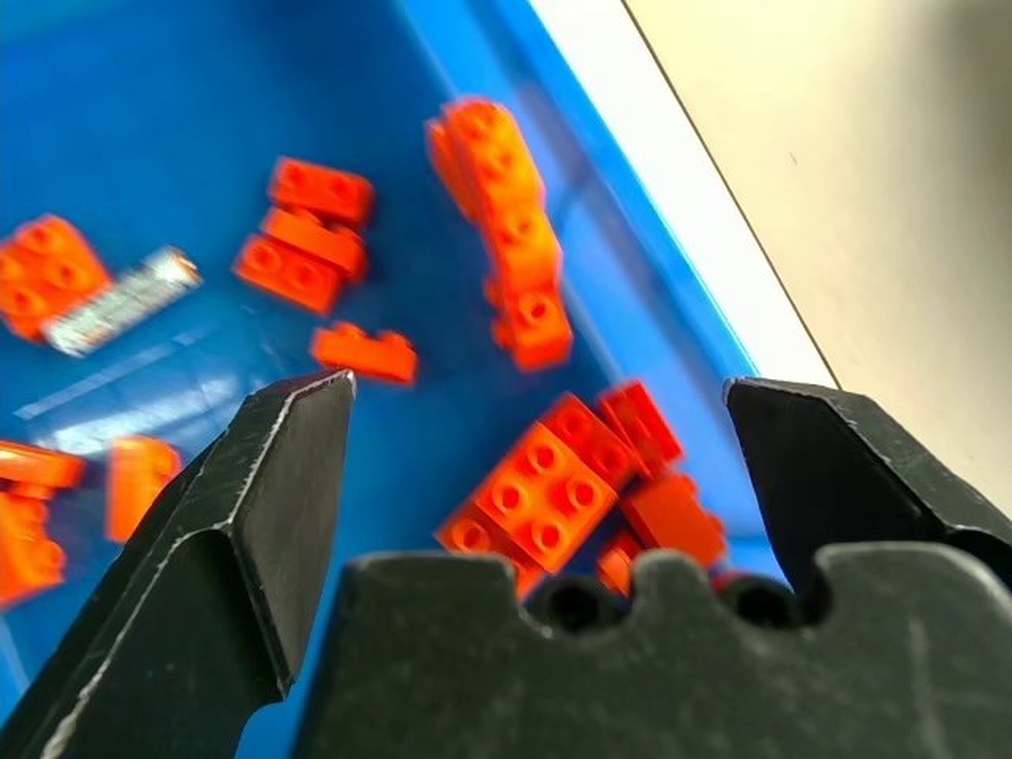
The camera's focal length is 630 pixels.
[INFO] 3D distance between the battery at 166,275 and the orange brick at 269,264 (cm): 3
